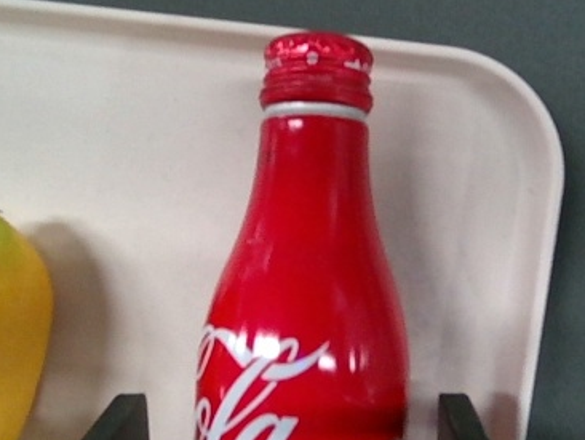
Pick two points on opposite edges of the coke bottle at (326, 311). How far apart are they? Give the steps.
Real span ≈ 4.5 cm
Edge pixels: (211, 308), (402, 313)
Apparent span = √((402 - 211)² + (313 - 308)²) = 191 px
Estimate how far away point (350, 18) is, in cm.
18.7
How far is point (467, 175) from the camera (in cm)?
17.9
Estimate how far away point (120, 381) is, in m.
0.19
